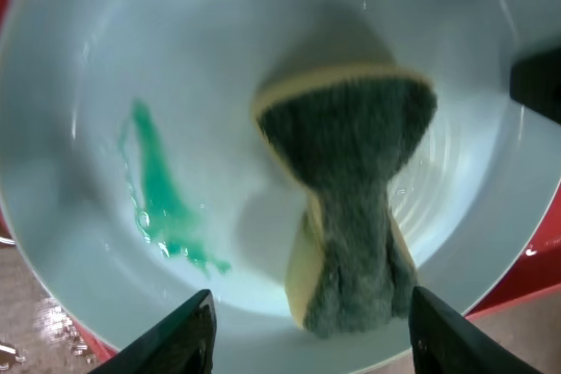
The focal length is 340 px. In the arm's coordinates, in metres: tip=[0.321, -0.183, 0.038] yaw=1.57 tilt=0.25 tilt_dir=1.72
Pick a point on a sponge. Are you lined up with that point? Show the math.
Sponge: pixel (342, 117)
Where the gripper would land: (284, 228)
Error right in the picture ~ 0.011 m
Error up in the picture ~ 0.051 m
Picture right, in the arm's axes = (cos(yaw), sin(yaw)) = (cos(1.57), sin(1.57)) = (0.001, 1.000)
Picture up, in the arm's axes = (-sin(yaw), cos(yaw)) = (-1.000, 0.001)
Move = error right * picture right + error up * picture up = 0.011 * (0.001, 1.000) + 0.051 * (-1.000, 0.001) = (-0.051, 0.011) m
Goal = tip + move = (0.321, -0.183) + (-0.051, 0.011) = (0.270, -0.172) m
Distance to move = sqrt((-0.051)**2 + 0.011**2) = 0.052 m
Lined up (within 0.02 m)? 0.052 >= 0.02, so no
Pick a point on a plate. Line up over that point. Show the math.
Plate: pixel (102, 61)
Where the gripper would land: (284, 228)
Error right in the picture ~ -0.051 m
Error up in the picture ~ 0.063 m
Picture right, in the arm's axes = (cos(yaw), sin(yaw)) = (cos(1.57), sin(1.57)) = (0.001, 1.000)
Picture up, in the arm's axes = (-sin(yaw), cos(yaw)) = (-1.000, 0.001)
Move = error right * picture right + error up * picture up = -0.051 * (0.001, 1.000) + 0.063 * (-1.000, 0.001) = (-0.063, -0.051) m
Goal = tip + move = (0.321, -0.183) + (-0.063, -0.051) = (0.258, -0.234) m
Distance to move = sqrt((-0.063)**2 + (-0.051)**2) = 0.081 m
Lined up already (within 0.02 m)? 0.081 >= 0.02, so no
